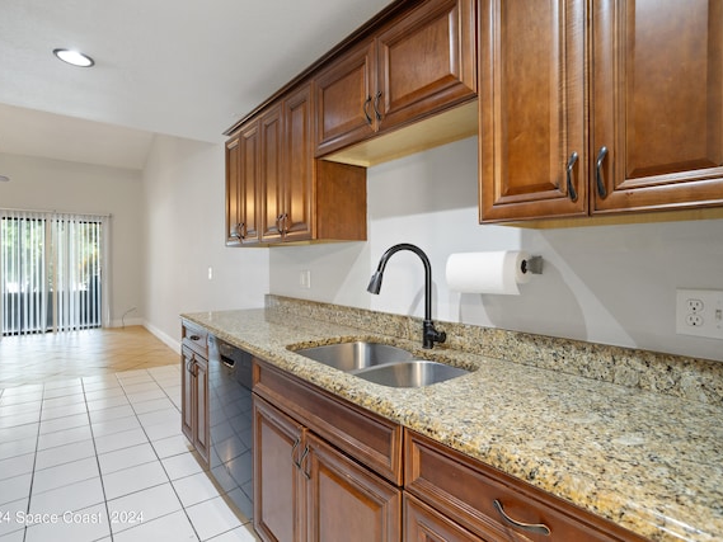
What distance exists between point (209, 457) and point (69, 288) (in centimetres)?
607

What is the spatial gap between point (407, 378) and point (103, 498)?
5.85ft

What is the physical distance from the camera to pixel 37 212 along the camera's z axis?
20.5 ft

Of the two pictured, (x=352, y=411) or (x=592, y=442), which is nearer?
(x=592, y=442)

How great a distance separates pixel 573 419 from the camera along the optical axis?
84 centimetres

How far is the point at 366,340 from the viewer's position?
183cm

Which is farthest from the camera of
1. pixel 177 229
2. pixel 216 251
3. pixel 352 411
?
pixel 177 229

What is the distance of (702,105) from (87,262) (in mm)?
8063

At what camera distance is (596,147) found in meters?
0.86

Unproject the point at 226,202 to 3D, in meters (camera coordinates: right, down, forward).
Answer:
(-0.96, -0.49, 2.76)

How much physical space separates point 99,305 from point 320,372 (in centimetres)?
726

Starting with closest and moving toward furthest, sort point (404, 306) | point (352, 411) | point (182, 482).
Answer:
point (352, 411) < point (404, 306) < point (182, 482)

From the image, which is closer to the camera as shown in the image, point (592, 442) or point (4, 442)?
point (592, 442)

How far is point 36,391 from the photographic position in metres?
3.67

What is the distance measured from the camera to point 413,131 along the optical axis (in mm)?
1455

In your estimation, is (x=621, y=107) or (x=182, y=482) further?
(x=182, y=482)

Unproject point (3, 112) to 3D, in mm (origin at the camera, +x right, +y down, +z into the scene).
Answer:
(-4711, -2091, 5177)

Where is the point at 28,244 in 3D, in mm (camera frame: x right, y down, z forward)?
(-5260, -422, 6211)

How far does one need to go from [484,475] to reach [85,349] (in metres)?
6.16

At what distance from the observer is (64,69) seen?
2054 millimetres

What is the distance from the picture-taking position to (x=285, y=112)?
2.02 metres

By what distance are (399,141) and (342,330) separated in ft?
3.20

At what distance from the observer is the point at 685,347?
997mm
